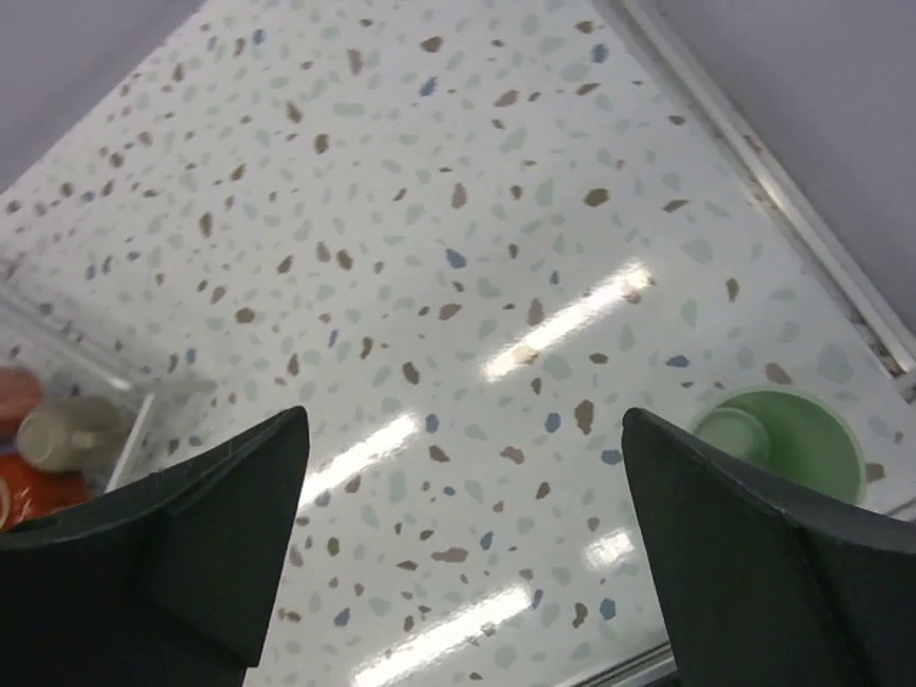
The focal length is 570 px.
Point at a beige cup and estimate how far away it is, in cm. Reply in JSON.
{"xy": [78, 432], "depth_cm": 45.9}
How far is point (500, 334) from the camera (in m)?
0.46
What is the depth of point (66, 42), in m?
0.54
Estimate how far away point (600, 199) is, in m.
0.44
